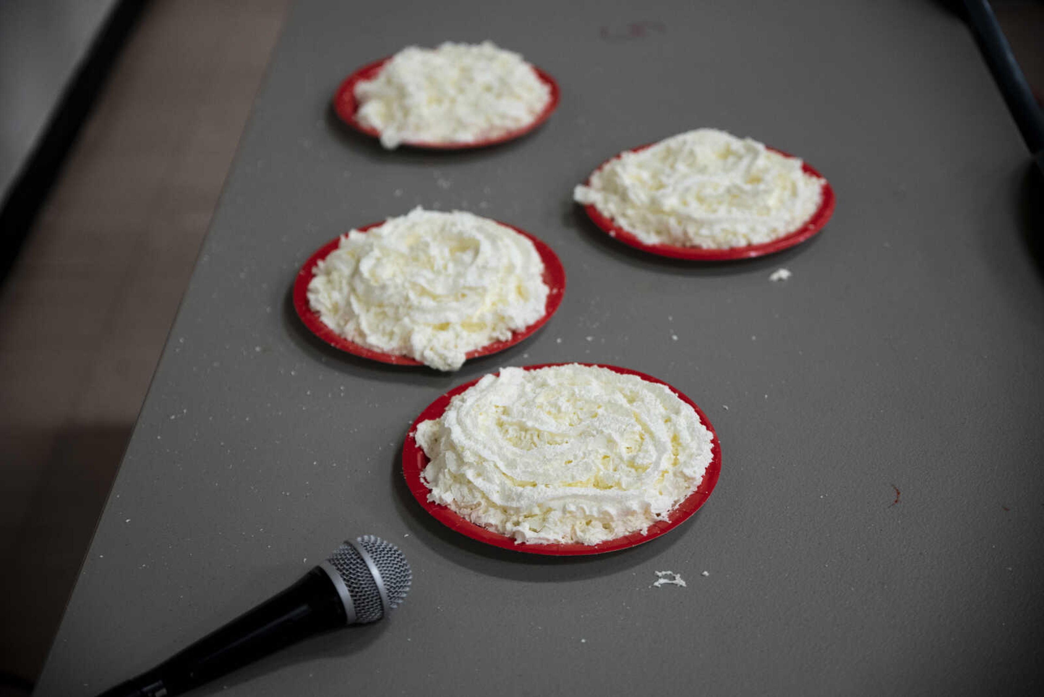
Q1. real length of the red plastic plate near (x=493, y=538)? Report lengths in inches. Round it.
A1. about 8 inches

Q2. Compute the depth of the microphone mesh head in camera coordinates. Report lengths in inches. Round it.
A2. about 34 inches

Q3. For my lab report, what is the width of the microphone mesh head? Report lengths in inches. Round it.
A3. about 2 inches

